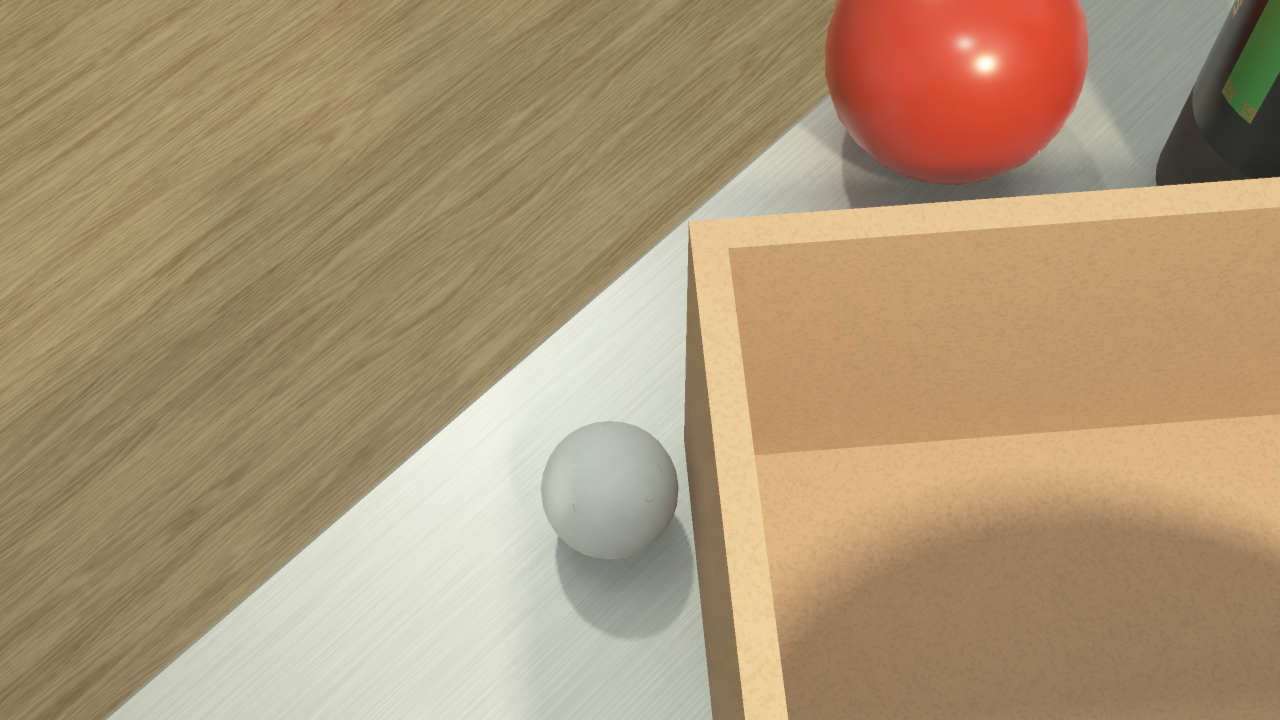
Quick one: the ball near (609, 489) nearer the lens than the surface at (907, 173)? Answer yes or no.
Answer: yes
Which sits in front relative to the camera, the surface at (1083, 4) or the surface at (1145, 282)?
Answer: the surface at (1145, 282)
Is the surface at (417, 125) at less than 200 in from the camera? Answer yes or no.
Answer: yes
Let me check the distance from the ball near (609, 489) to the surface at (929, 556).
Answer: 3.9 in
